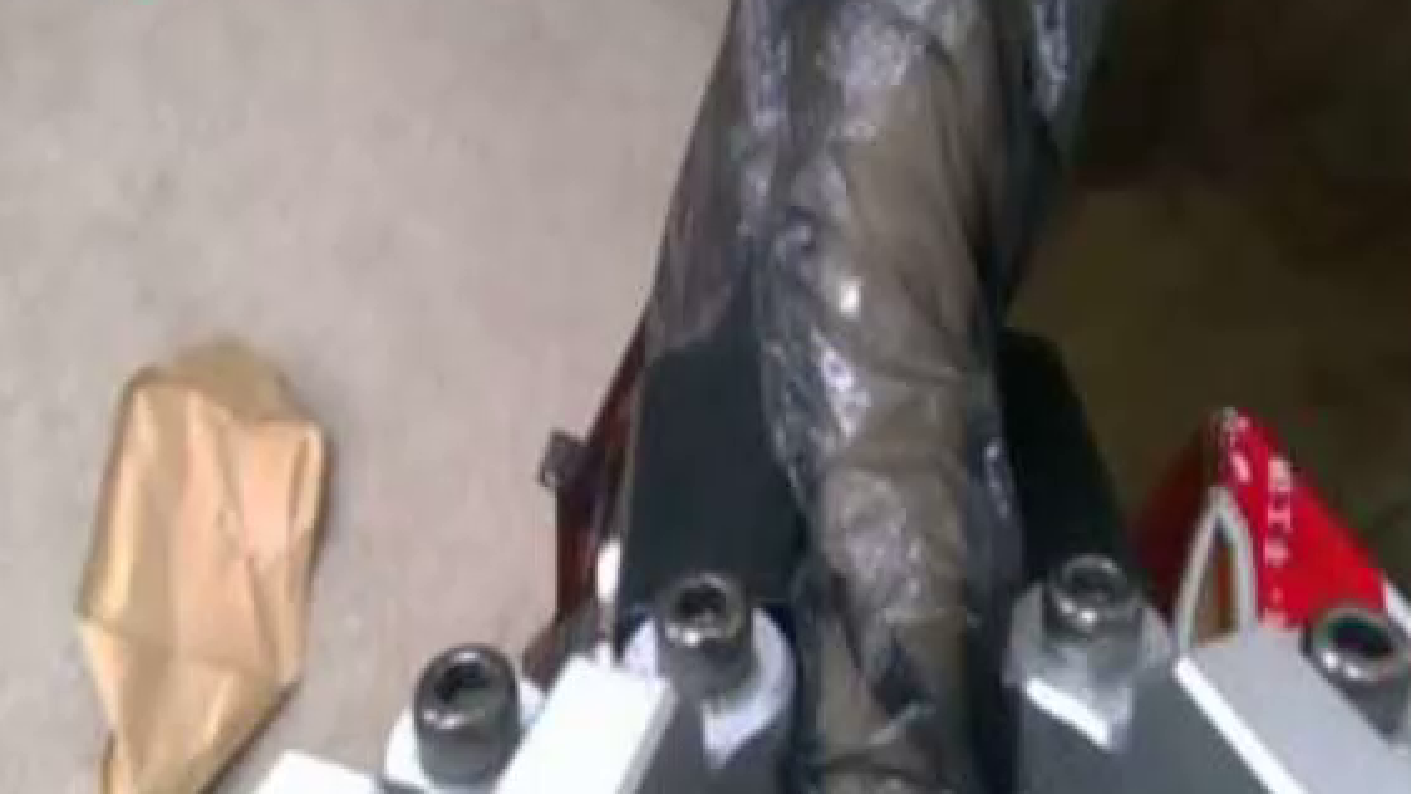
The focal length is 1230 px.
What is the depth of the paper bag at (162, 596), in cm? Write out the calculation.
True size ~ 11.6 cm
Opposite edges: (82, 586), (304, 615)
Apparent size = sqrt((304 - 82)**2 + (615 - 586)**2) = 224 px
Distance from the camera = focal length * true size / apparent size = 1230 * 11.6 / 224 = 63.7 cm
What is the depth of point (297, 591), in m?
0.608
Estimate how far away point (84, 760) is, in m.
0.578
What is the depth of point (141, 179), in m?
0.813
